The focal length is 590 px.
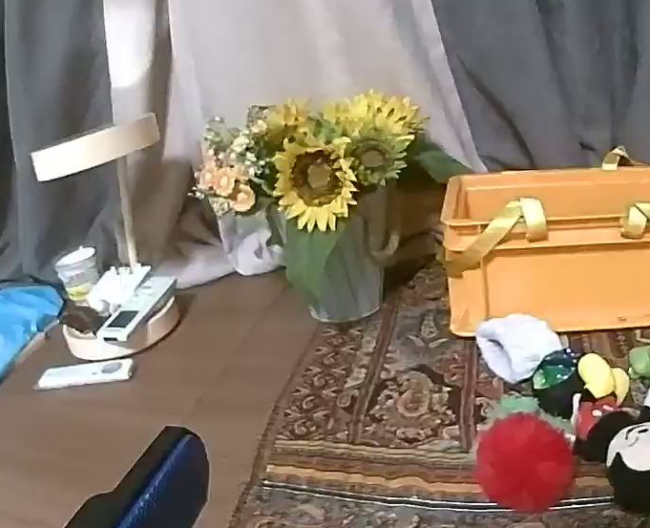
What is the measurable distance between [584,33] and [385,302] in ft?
1.453

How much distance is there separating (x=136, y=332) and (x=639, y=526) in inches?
24.44

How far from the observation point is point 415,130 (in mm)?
703

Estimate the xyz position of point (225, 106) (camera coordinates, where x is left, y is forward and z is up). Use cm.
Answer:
(14.6, 80.2, 21.9)

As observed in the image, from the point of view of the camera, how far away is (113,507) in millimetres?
87

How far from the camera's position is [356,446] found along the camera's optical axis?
1.676 feet

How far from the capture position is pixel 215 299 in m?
0.883

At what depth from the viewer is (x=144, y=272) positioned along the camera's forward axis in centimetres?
86.7

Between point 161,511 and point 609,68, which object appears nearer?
point 161,511

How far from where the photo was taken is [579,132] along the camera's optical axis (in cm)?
73.0

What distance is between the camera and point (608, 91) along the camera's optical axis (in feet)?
2.284

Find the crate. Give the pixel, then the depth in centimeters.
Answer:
[572,251], 57.3 centimeters

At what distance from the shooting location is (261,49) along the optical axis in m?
0.767

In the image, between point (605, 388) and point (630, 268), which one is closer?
point (605, 388)

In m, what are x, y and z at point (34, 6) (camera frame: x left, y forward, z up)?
(0.490, 0.803, 0.403)

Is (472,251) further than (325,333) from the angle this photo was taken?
No

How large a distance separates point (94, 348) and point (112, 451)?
8.15 inches

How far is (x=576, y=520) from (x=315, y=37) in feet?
2.213
